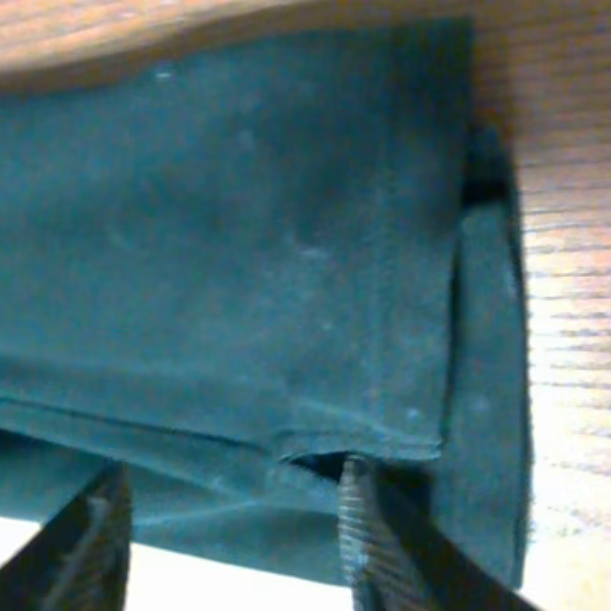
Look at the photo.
The arm's lateral step to align the jaws with the fabric seen at (163, 272) is 22 mm left.
In the wrist camera image, the vertical offset of the fabric seen at (163, 272) from the gripper's pointing line is 9 mm up.
To be level with the fabric seen at (163, 272), the gripper must still advance 86 mm.
